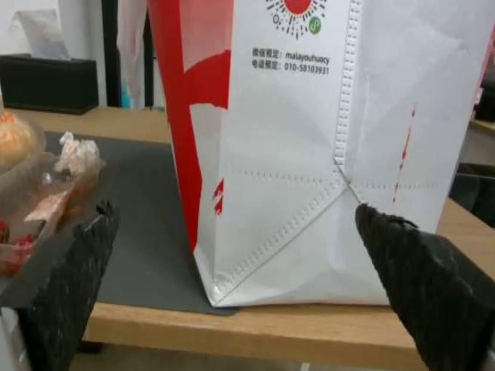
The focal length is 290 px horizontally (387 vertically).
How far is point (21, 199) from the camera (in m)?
0.36
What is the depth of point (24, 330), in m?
0.07
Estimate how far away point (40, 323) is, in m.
0.07
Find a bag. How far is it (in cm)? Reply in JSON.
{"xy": [313, 108], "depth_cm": 21.9}
